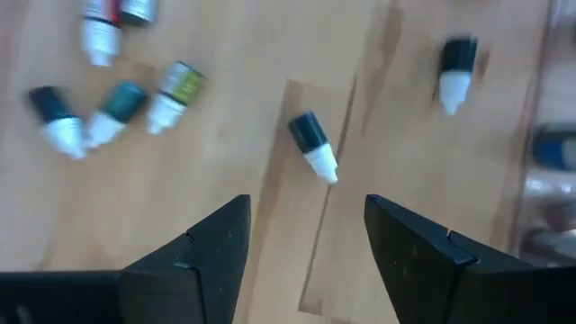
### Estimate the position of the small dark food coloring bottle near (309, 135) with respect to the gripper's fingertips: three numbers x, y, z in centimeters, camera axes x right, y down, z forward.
(0.3, -3.5, 7.5)

